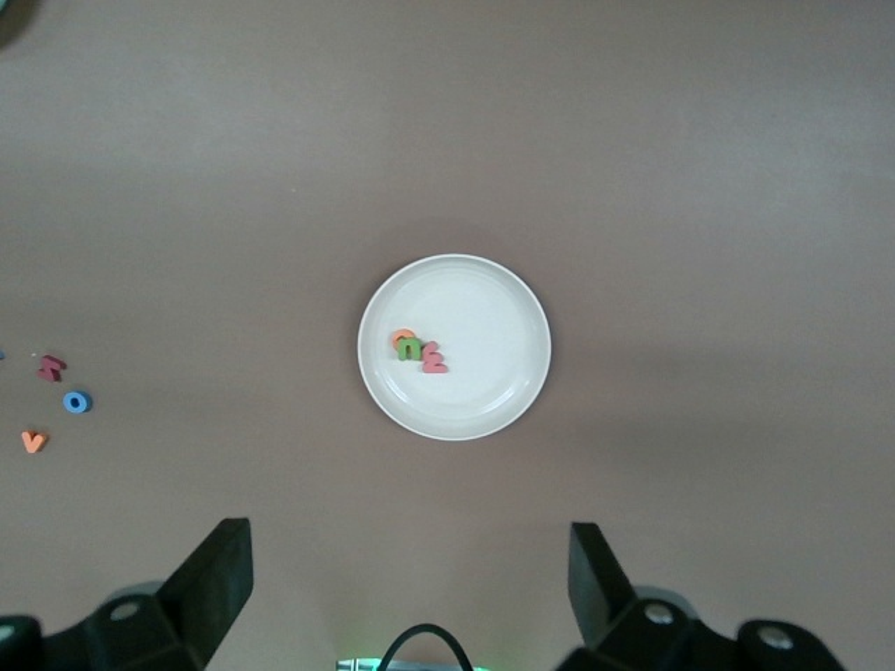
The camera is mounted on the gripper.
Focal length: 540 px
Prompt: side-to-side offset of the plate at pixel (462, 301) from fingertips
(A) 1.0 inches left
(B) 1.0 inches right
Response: (B) 1.0 inches right

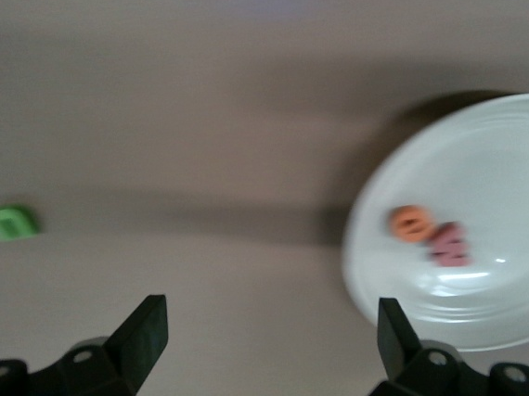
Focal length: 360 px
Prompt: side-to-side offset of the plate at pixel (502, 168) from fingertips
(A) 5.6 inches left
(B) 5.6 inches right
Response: (B) 5.6 inches right

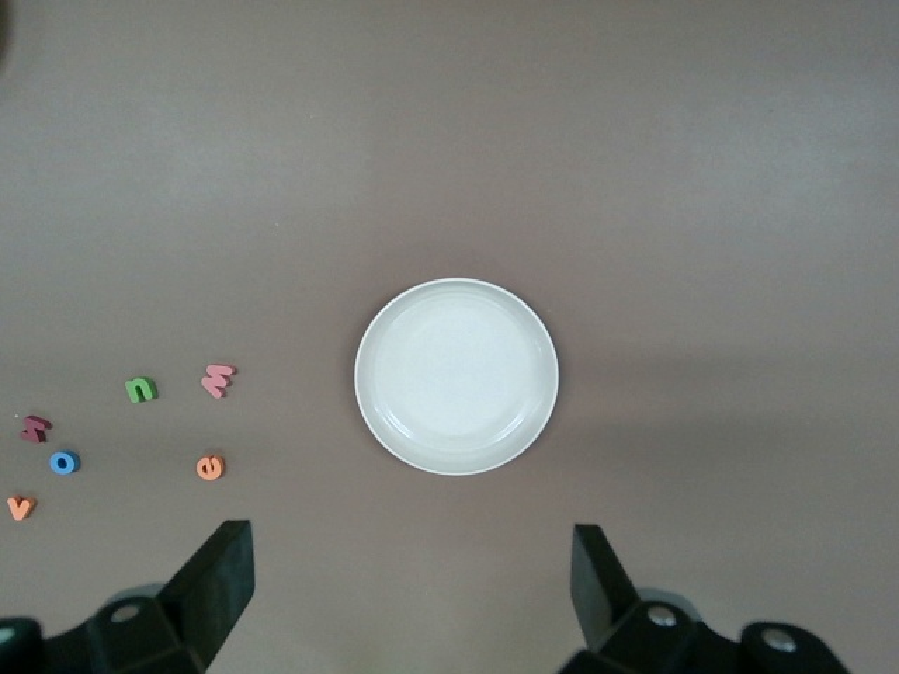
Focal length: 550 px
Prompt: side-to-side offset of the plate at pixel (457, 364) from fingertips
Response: 0.7 inches right

